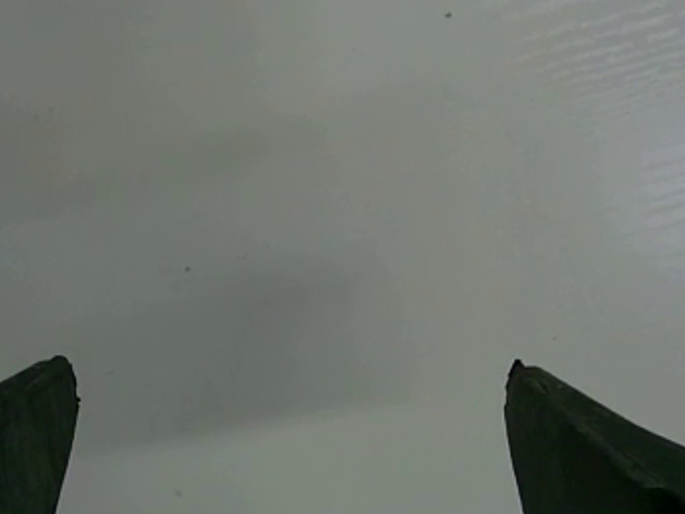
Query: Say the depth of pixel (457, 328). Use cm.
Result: 24.3 centimetres.
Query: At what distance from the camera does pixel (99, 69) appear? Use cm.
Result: 21.5 centimetres.
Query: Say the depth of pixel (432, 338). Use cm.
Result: 24.5 centimetres.
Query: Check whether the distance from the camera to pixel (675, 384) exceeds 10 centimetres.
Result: Yes.
